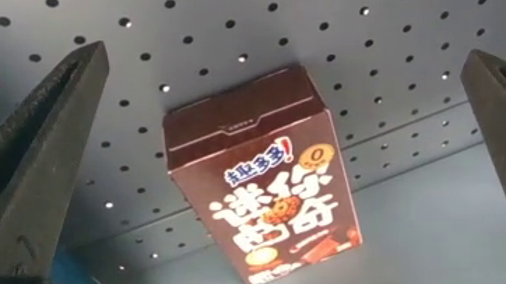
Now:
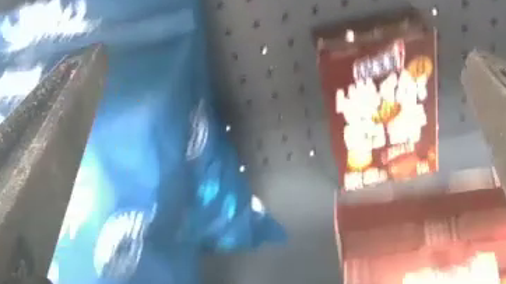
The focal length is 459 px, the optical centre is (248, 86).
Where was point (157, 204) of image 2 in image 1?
out of view
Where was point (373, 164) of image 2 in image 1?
[281, 257]
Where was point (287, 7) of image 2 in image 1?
[124, 94]
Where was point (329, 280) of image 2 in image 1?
out of view
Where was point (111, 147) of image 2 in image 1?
out of view
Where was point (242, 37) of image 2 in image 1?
hidden
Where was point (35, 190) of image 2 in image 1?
on the gripper
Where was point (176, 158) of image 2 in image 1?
out of view
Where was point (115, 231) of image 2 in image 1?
out of view
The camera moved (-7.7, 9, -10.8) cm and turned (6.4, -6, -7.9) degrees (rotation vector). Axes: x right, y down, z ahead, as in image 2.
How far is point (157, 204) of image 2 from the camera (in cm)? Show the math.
Match in image 1: out of view, so can't triangulate
Estimated depth ≈ 27.9 cm
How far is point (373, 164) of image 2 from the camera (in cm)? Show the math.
Match in image 1: (281, 257)
Lens distortion: small
With the camera's turn undone = (281, 257) rotated by (-6.4, 6, 7.9) degrees = (304, 327)
Parallax in y = 327 - 164 = 163 px
Pixels from centre = 327 - 86 = 241 px
Depth = (focal length × move down - pixels from centre × move ahead) / parallax = (459 × 9 - 241 × (-10.8)) / 163 = (4131 - (-2602.8)) / 163 = 6733.8 / 163 = 41.3 cm
